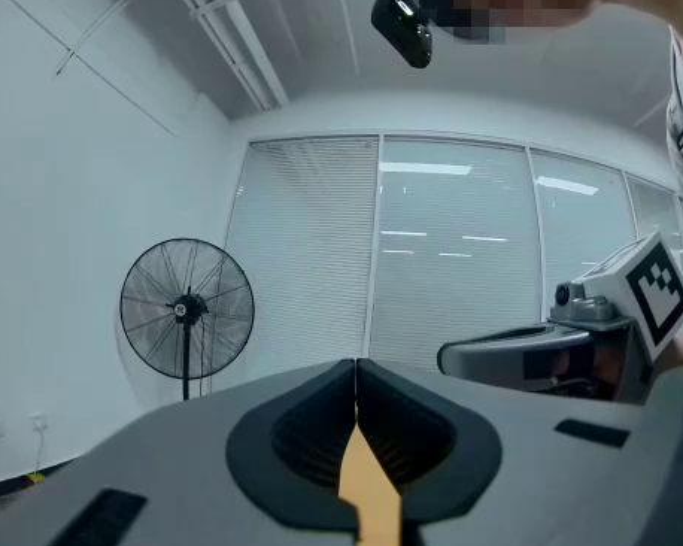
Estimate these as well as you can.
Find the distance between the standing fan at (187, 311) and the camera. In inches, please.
About 46.8 in
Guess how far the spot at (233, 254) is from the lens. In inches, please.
About 64.4 in
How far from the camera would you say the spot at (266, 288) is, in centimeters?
About 155.7 cm
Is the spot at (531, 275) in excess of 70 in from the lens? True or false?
False
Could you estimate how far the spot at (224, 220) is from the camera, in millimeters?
About 1657 mm
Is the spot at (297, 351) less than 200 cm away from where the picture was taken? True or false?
True
